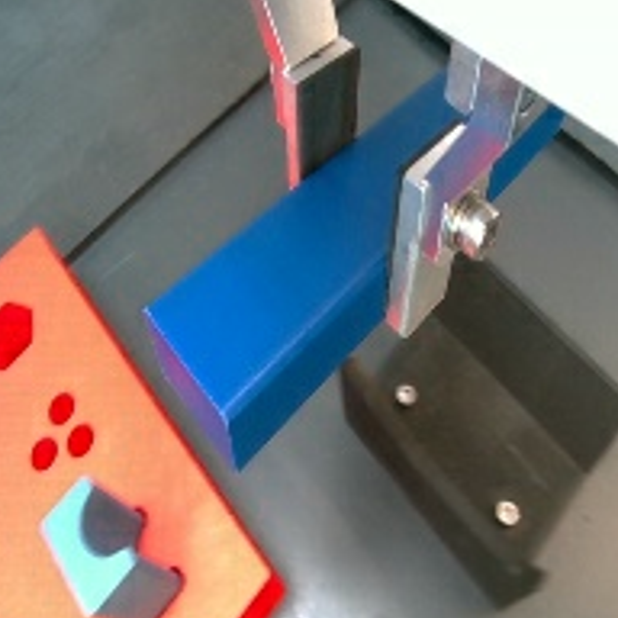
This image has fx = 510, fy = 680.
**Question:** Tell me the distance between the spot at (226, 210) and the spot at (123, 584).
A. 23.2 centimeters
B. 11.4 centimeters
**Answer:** A

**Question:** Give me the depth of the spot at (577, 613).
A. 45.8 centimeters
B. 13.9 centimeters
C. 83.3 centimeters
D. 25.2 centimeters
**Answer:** D

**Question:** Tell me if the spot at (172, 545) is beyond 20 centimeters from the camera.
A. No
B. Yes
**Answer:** B

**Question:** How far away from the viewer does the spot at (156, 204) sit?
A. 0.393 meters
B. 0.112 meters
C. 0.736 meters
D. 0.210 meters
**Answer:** A

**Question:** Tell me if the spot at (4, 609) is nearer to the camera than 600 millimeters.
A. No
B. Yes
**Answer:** B

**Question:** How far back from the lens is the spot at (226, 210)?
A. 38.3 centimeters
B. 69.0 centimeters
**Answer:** A

